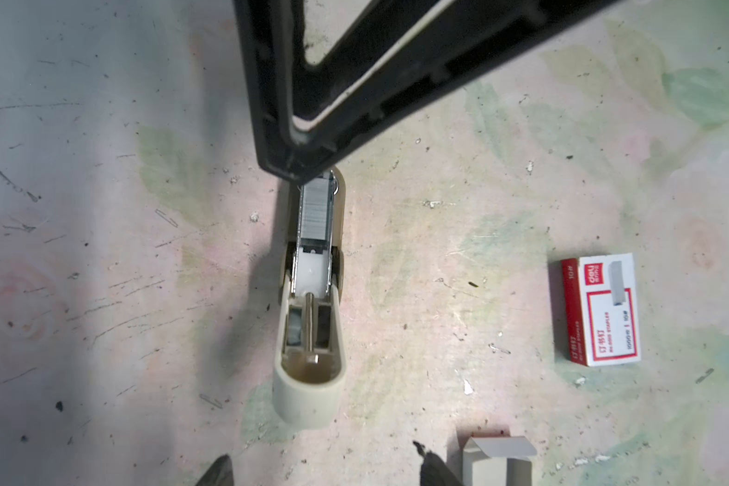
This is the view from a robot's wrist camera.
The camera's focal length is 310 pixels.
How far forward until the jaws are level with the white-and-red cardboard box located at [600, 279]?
In the gripper's forward direction, the gap from the tips to the white-and-red cardboard box located at [600, 279] measures 7.9 cm.
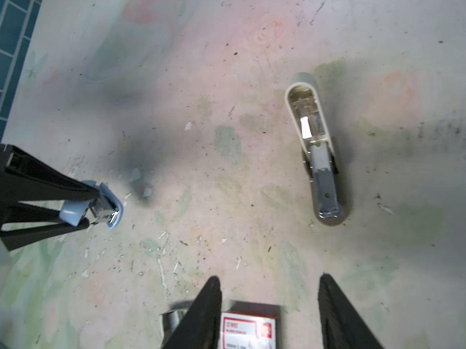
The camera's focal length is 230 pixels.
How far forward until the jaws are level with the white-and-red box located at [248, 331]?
In the gripper's forward direction, the gap from the tips to the white-and-red box located at [248, 331] measures 4.4 cm.
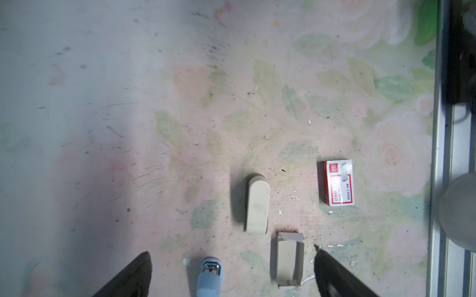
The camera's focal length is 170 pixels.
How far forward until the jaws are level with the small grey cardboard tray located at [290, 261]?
In the gripper's forward direction, the gap from the tips to the small grey cardboard tray located at [290, 261] measures 7.5 cm.
